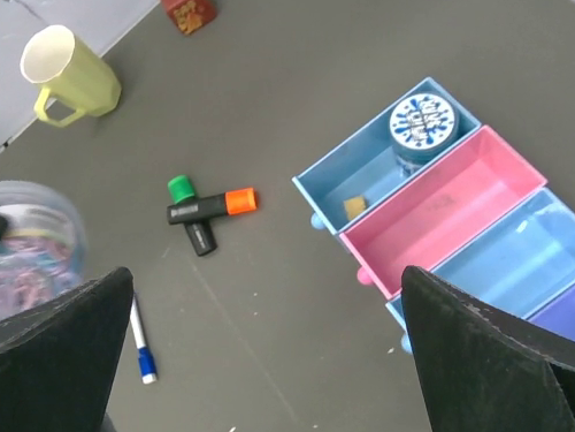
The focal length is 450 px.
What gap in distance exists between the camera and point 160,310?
53.4 cm

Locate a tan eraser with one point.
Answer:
(353,206)

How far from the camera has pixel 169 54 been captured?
639 mm

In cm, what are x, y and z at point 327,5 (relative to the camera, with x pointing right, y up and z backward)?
(5.1, 27.4, -58.4)

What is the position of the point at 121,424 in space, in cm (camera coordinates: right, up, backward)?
(-19.1, -23.9, -50.9)

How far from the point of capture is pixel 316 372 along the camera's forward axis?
1.522ft

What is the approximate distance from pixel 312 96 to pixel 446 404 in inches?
18.99

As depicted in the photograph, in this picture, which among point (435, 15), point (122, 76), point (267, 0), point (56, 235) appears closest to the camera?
point (56, 235)

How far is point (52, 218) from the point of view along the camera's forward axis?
0.19 m

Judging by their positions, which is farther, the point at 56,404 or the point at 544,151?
the point at 544,151

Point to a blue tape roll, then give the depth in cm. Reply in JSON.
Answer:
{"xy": [423, 124], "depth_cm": 42.5}

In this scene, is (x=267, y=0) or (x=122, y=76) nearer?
(x=267, y=0)

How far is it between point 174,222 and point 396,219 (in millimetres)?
254

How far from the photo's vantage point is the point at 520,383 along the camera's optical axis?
3.10 inches

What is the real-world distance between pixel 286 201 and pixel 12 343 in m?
0.45

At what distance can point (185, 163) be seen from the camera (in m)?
0.58

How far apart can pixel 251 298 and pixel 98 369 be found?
0.39m

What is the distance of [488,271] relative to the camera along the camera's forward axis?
1.447 feet

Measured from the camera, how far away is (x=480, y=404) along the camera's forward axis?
94mm
